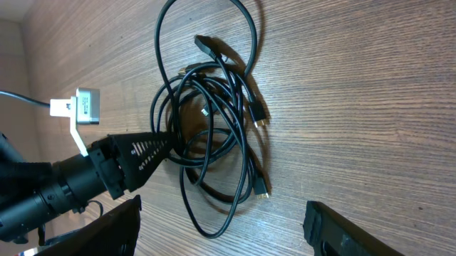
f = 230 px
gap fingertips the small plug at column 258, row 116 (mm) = 163
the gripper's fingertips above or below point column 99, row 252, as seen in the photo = above
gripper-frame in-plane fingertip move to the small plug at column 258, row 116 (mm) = 35 to the right, then 21 down
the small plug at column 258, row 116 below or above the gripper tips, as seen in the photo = above
